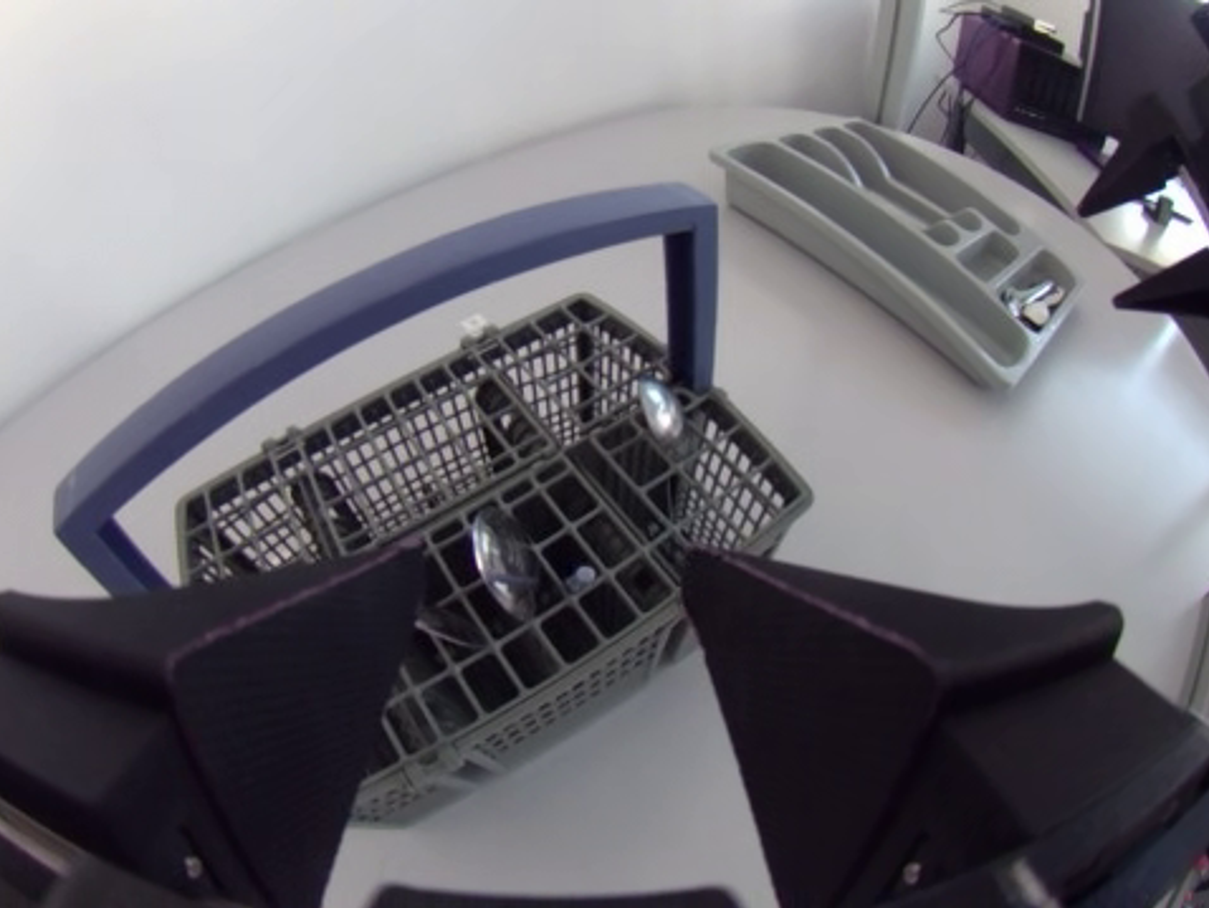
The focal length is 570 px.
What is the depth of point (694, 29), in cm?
70.8
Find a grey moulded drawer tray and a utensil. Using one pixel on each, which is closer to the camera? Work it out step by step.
Grey moulded drawer tray: pixel (838, 185), depth ~ 48.1 cm
Utensil: pixel (507, 560), depth ~ 17.3 cm
Depths: 17.3 < 48.1
Answer: utensil
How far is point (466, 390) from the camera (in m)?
0.238
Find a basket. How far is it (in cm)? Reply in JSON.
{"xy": [507, 428], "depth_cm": 23.6}
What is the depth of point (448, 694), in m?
0.159
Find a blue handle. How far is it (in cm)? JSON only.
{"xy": [540, 236], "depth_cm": 13.8}
